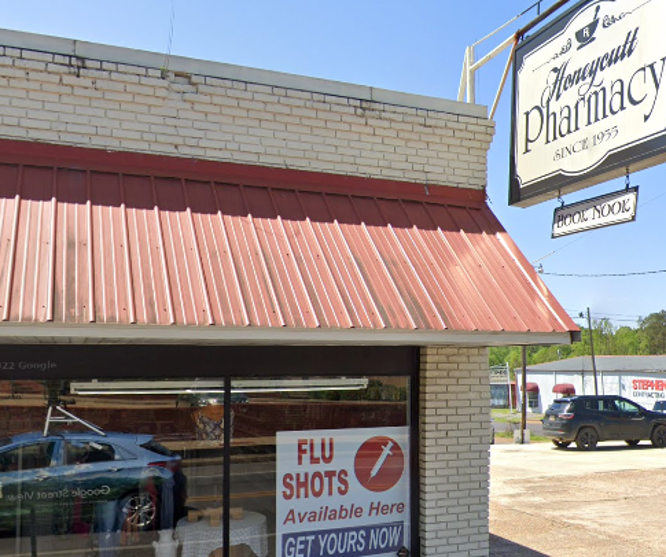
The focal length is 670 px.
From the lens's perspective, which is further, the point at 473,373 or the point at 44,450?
the point at 473,373

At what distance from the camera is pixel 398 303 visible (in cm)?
519

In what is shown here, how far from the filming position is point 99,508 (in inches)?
211

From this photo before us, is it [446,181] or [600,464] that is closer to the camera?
[446,181]

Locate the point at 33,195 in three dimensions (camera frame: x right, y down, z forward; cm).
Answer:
(-229, -63, 511)

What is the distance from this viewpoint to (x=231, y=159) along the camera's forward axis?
6053mm

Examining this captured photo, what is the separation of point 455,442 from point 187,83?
4.06 meters

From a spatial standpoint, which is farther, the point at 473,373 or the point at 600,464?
the point at 600,464

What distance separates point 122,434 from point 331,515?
6.47 ft

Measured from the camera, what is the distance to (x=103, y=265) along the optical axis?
4.71m

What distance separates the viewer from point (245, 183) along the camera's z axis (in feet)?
19.6

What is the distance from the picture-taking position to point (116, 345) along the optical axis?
17.0 ft

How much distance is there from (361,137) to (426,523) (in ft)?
12.0

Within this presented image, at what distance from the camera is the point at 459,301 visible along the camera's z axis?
5.43 metres

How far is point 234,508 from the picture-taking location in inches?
217

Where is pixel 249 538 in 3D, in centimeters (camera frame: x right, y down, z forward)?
(-72, 224, 556)

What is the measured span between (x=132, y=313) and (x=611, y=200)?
421 cm

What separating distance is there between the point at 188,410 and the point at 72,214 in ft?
6.01

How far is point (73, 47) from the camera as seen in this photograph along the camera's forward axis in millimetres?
5671

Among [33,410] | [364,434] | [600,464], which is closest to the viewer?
[33,410]

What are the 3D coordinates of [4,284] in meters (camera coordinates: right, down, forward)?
(-2.13, 0.04, 4.30)

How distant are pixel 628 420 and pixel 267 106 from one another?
22424 millimetres

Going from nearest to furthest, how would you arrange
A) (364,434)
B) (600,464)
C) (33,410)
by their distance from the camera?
1. (33,410)
2. (364,434)
3. (600,464)
